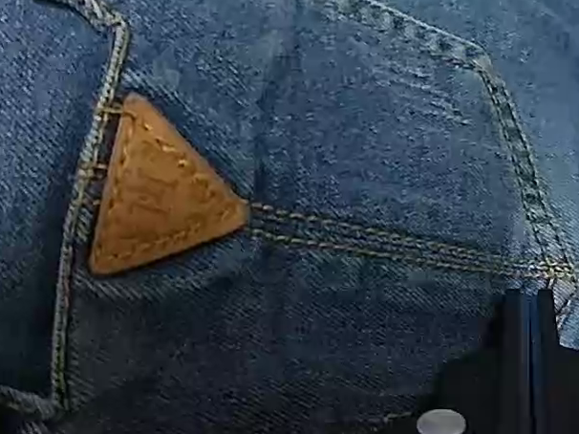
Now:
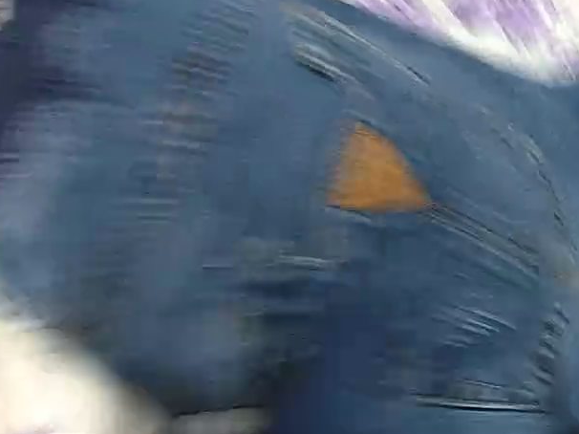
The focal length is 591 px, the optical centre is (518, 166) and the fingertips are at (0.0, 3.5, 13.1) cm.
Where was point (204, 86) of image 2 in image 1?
out of view
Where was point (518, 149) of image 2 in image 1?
[456, 69]
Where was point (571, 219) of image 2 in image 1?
[549, 171]
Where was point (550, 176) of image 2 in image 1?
[512, 106]
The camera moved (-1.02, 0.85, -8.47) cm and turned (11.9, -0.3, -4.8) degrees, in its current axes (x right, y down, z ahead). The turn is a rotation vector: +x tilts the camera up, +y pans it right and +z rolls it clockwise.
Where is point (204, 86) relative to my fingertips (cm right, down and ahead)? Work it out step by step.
Same point in image 1: out of view, so can't triangulate
Depth by eye ≈ 12.5 cm
Right of the camera ≈ -7.4 cm
Down from the camera ≈ -1.9 cm
From the fingertips = (right, down, depth) - fingertips = (-7.4, -1.9, 12.5) - (0.0, 3.5, 13.1) = (-7.4, -5.4, -0.6) cm
Between the fingers? no
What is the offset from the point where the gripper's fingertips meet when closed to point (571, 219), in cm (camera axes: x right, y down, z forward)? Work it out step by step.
Same point in image 1: (549, 171)
Lens distortion: small
With the camera's turn undone = (549, 171) rotated by (-11.9, 0.3, 4.8) degrees = (547, 298)
Shift in y = 298 - 219 = 79 px
Pixels from centre = 298 - 166 = 132 px
Depth = (focal length · move down - pixels from centre · move ahead) / shift = (591 · 0.85 - 132 · (-8.47)) / 79 = (502.35 - (-1118.04)) / 79 = 1620.39 / 79 = 20.5 cm
Right of the camera = (x - centre x) · depth / focal length = (571 - 518) · 20.5 / 591 = 1.8 cm
Down from the camera = (y - centre y) · depth / focal length = (219 - 166) · 20.5 / 591 = 1.8 cm
From the fingertips = (right, down, depth) - fingertips = (1.8, 1.8, 20.5) - (0.0, 3.5, 13.1) = (1.8, -1.7, 7.4) cm
Between the fingers? no
